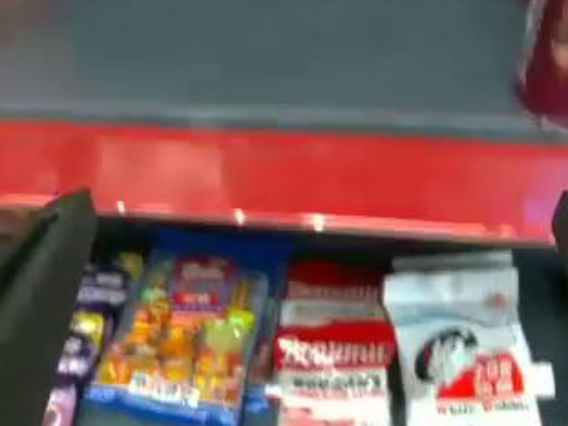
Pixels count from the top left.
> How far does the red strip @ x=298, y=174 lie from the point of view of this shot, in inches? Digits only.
10.3
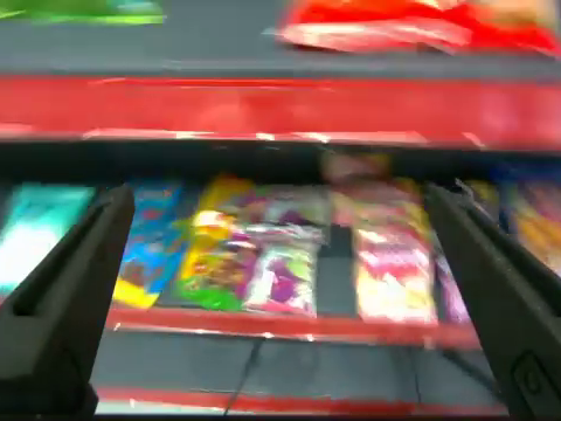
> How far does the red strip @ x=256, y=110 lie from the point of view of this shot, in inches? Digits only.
10.2
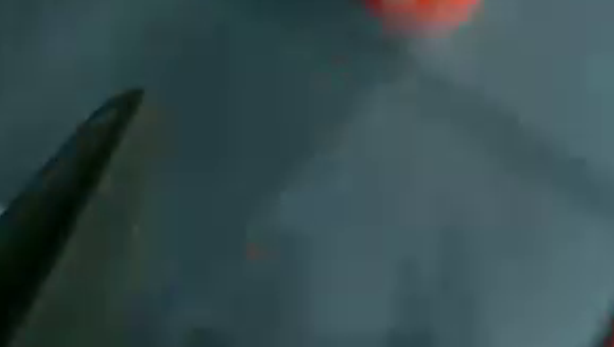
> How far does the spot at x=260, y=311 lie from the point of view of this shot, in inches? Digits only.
11.0
